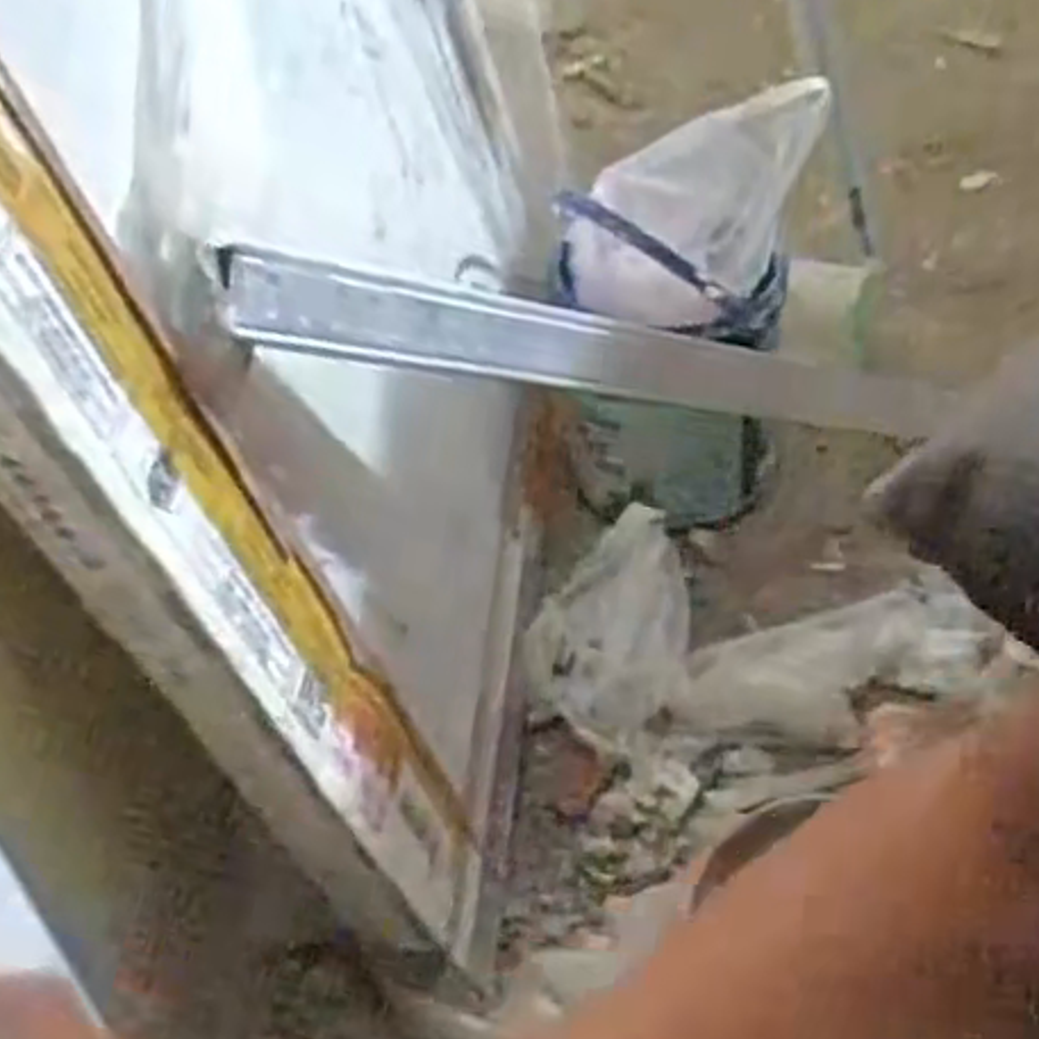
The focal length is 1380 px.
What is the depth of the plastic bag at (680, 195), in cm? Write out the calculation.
Endpoints: (757, 93), (757, 347)
Real size ≈ 15.3 cm
Size in pixels = 347 - 93 = 254 px
Depth = focal length * real size / size in pixels = 1380 * 15.3 / 254 = 83.1 cm
